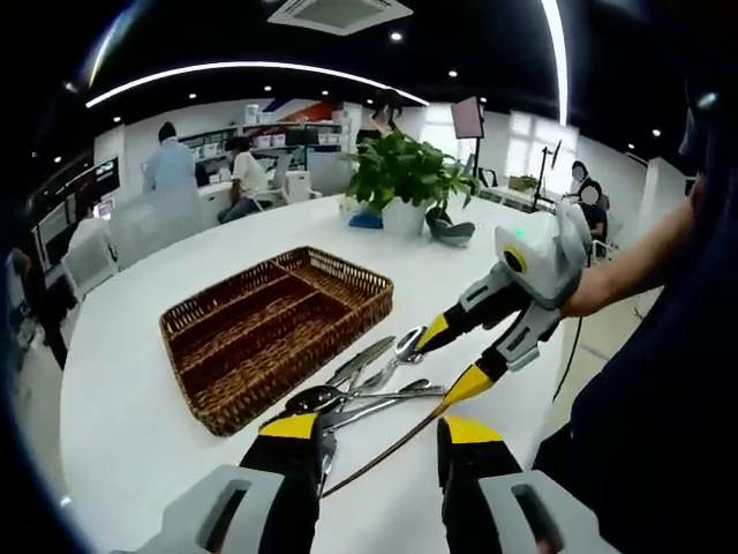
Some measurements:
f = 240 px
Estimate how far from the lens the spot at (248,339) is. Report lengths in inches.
Roughly 11.4 inches.
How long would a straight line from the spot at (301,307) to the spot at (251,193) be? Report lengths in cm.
They're about 215.6 centimeters apart.
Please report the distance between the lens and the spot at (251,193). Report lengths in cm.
Maybe 191.2 centimeters.
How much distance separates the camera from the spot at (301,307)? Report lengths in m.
Roughly 0.355 meters from the viewpoint.
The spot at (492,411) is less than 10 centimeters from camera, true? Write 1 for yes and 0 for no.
0
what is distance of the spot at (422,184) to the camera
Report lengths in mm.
It's roughly 547 millimeters from the lens.
